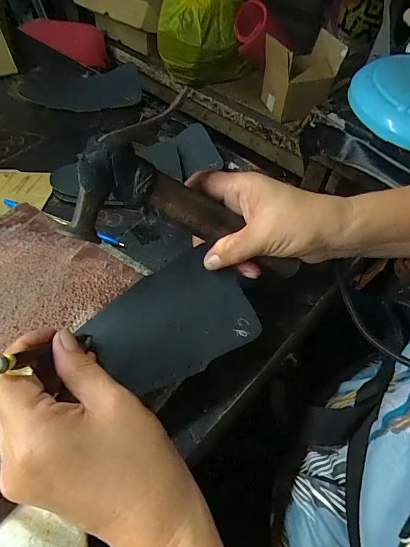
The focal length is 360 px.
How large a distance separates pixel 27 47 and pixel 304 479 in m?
0.72

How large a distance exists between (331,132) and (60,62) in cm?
48.4

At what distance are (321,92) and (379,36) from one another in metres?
1.12

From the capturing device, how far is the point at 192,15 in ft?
3.09

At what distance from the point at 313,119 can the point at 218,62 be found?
50.0 cm

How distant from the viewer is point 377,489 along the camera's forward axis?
22.3cm

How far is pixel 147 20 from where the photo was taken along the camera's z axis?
1.06 m

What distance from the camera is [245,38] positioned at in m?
1.00

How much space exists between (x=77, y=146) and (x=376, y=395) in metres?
0.44

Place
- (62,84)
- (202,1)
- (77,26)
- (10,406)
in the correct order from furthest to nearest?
(77,26) > (202,1) > (62,84) > (10,406)

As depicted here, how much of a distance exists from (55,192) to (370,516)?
0.40 meters

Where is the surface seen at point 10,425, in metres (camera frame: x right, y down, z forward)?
(-0.086, 0.067, 0.161)

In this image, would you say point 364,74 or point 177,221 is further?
point 364,74

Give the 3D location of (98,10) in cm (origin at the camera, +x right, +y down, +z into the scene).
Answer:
(-32.9, -81.3, 112.0)

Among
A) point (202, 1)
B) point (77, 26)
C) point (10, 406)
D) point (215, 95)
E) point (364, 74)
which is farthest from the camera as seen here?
point (77, 26)

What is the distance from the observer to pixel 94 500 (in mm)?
162

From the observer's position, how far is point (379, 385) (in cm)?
30.5

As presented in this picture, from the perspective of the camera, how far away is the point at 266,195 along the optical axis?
0.859ft

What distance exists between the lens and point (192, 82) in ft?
3.57

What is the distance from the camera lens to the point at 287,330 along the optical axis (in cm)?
31.7

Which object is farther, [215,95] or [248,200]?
[215,95]

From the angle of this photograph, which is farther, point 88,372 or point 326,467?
point 326,467

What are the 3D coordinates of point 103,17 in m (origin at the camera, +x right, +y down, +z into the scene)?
(-0.329, -0.825, 1.167)
